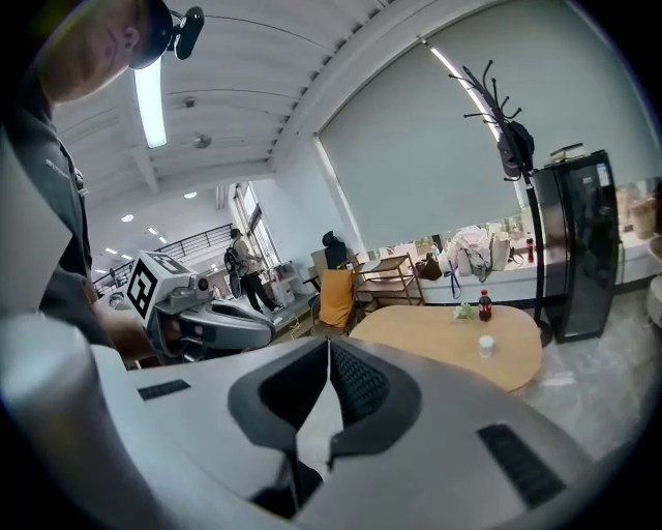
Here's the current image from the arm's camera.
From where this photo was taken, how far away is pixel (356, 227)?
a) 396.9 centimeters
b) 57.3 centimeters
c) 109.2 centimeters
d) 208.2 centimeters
d) 208.2 centimeters
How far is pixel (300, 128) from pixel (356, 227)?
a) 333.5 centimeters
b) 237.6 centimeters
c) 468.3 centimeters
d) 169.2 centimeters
d) 169.2 centimeters
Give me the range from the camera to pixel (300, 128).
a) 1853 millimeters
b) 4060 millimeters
a) 1853 millimeters
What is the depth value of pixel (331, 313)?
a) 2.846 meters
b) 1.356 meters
b) 1.356 meters
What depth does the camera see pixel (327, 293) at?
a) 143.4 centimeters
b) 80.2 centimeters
a) 143.4 centimeters
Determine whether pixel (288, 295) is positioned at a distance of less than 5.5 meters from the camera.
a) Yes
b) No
a) Yes
